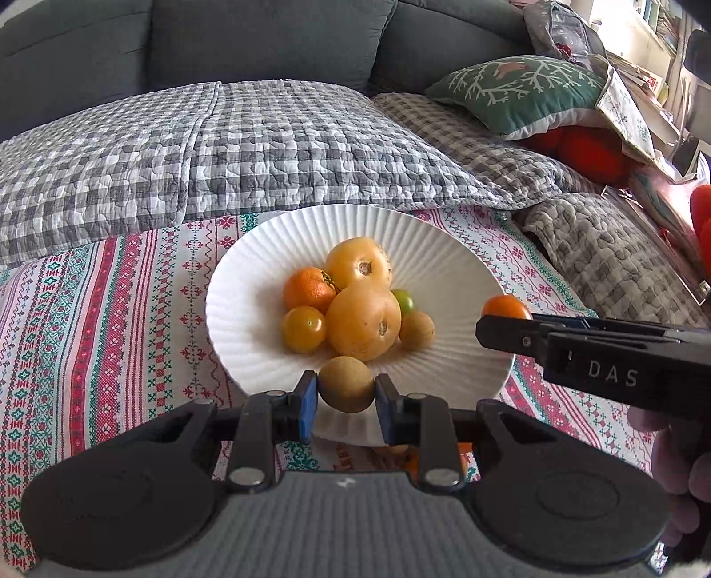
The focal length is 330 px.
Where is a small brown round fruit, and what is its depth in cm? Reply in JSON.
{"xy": [347, 384], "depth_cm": 14.0}
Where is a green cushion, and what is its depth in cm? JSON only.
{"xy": [520, 89], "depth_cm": 40.5}
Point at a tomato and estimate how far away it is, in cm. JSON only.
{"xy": [506, 307], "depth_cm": 17.1}
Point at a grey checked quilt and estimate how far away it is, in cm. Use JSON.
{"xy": [222, 146], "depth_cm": 31.8}
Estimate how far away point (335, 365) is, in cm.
14.6
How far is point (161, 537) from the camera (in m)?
0.038
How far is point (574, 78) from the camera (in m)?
0.372
